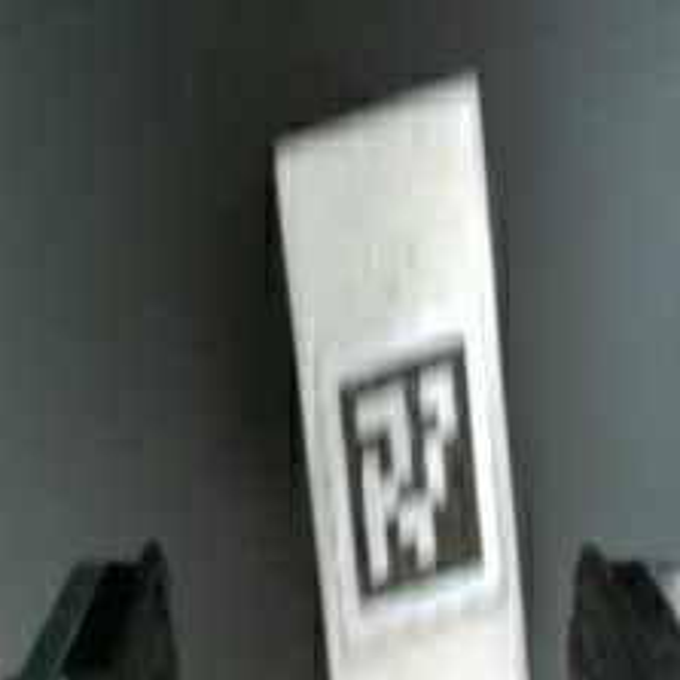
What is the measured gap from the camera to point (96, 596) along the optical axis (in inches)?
2.89

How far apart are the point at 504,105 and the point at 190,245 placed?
0.254 feet

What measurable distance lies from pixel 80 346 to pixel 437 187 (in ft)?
0.29

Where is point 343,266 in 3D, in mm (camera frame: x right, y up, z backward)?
(1, 7, -85)

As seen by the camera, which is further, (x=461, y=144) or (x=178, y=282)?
(x=178, y=282)

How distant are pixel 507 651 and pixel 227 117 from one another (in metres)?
0.09

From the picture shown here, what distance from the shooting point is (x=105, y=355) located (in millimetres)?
119

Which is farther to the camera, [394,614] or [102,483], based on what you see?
[102,483]

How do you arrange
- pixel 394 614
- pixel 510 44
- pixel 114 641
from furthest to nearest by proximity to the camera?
pixel 510 44 > pixel 394 614 > pixel 114 641

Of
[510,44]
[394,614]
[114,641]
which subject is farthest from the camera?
[510,44]

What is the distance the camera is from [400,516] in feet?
0.29

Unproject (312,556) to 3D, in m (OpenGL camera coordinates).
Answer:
(-0.007, -0.031, -0.123)

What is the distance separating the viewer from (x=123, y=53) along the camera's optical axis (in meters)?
0.11

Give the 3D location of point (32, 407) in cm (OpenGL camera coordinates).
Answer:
(-7.6, -0.9, -12.0)

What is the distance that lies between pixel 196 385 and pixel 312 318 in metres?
0.05

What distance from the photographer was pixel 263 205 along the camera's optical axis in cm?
11.7

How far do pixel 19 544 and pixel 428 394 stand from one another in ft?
0.35

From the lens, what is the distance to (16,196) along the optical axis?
0.12m

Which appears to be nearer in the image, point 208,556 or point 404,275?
point 404,275

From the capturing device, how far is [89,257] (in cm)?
11.7

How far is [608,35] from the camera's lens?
111 mm

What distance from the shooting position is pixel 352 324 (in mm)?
86
